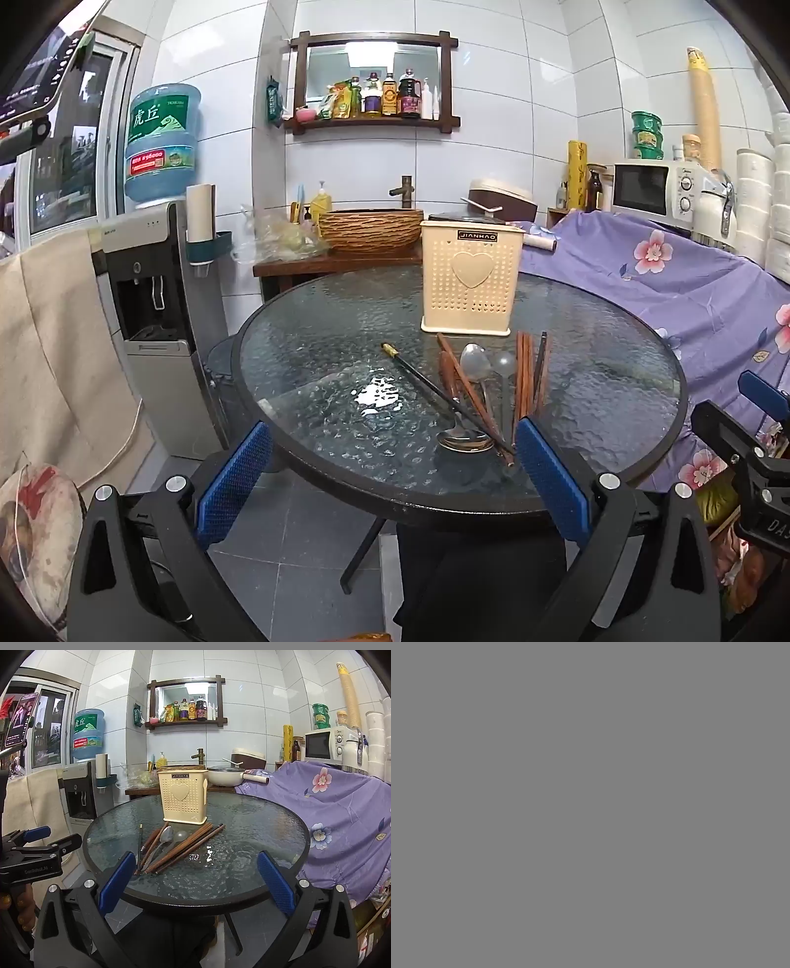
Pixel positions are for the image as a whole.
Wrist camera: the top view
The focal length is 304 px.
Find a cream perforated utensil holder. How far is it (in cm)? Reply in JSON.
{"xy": [470, 281], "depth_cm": 40.3}
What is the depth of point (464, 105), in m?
1.102
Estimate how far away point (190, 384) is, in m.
0.812
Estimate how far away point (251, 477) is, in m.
0.087
